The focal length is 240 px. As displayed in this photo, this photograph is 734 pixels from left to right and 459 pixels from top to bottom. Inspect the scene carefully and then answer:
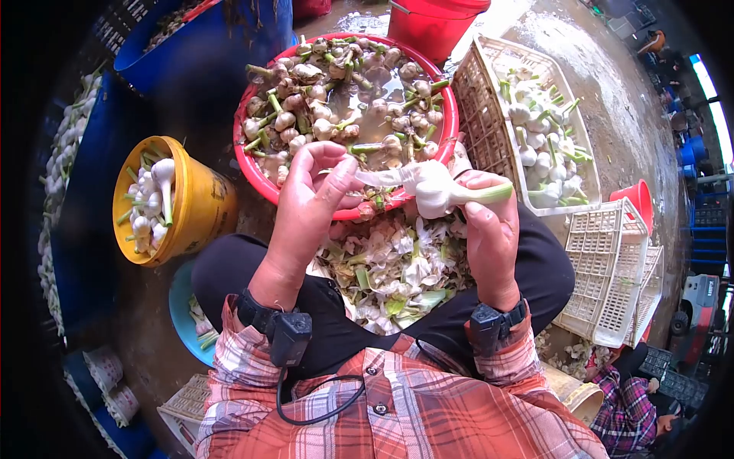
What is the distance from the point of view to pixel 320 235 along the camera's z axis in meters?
0.212

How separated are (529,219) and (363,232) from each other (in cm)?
41.3

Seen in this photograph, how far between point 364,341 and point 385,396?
0.602ft

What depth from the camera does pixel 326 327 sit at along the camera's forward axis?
342mm

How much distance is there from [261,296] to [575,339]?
1.333 meters

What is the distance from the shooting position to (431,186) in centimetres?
22.7

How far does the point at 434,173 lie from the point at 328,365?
1.098ft

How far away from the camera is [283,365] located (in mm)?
207

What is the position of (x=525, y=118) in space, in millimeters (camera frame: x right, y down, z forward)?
(331, -271, 445)

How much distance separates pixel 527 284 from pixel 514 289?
8.6 cm

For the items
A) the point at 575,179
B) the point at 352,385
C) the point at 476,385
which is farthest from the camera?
the point at 575,179

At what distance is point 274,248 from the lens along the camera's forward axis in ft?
0.683

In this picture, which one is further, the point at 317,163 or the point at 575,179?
the point at 575,179

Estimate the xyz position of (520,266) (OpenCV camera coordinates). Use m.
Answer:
(0.219, 0.056, 0.338)

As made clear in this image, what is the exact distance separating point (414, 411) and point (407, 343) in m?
0.223

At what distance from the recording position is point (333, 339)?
1.145ft

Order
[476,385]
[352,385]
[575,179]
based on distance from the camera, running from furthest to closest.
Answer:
[575,179]
[352,385]
[476,385]

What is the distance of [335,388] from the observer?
0.231 metres

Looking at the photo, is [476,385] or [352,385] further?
[352,385]

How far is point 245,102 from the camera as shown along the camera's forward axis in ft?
1.646

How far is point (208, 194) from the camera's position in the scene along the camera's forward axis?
0.455 metres

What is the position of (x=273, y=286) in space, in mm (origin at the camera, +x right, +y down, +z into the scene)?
(-111, 52, 207)
